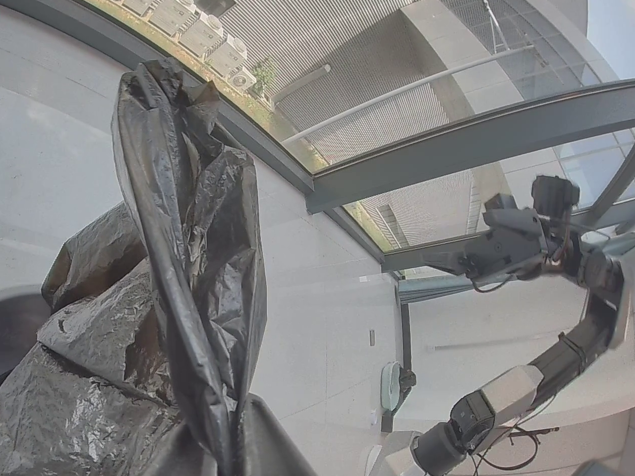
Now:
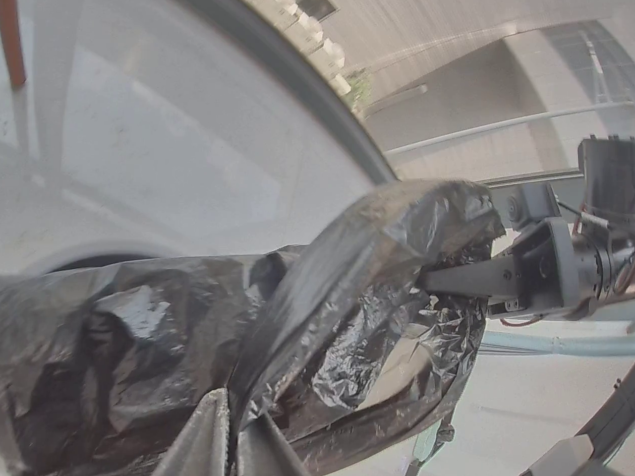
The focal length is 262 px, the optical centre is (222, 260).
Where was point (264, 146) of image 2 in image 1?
hidden
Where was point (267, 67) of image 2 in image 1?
hidden
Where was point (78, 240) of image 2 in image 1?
out of view
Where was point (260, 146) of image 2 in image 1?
hidden
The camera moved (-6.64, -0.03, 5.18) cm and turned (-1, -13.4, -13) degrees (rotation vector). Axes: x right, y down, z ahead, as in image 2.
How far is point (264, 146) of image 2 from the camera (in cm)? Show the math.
In image 1: hidden, so can't triangulate
Depth by eye ~ 54.8 cm
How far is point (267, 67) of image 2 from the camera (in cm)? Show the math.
In image 1: hidden, so can't triangulate
Depth by eye ~ 56.3 cm
